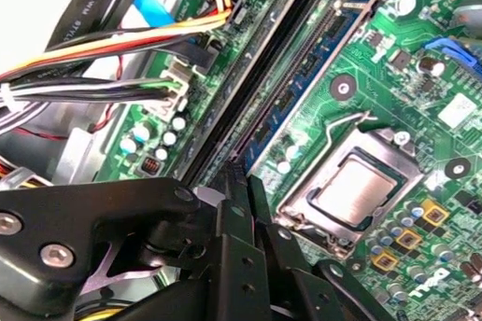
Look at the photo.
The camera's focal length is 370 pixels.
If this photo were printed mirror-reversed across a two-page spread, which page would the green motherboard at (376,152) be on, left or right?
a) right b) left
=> b
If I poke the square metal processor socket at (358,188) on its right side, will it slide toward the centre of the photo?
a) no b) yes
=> b
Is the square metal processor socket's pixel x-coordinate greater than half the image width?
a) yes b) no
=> a
